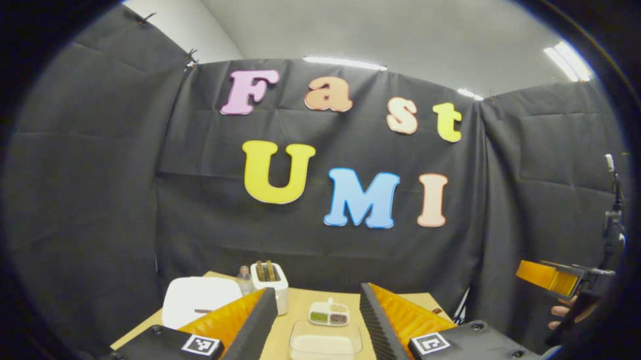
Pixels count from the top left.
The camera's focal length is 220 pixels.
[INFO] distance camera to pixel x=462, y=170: 1.08 m
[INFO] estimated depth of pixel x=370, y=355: 0.48 m
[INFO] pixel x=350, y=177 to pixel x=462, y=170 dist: 0.71 m
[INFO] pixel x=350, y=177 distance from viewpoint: 1.09 m
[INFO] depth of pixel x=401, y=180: 1.09 m
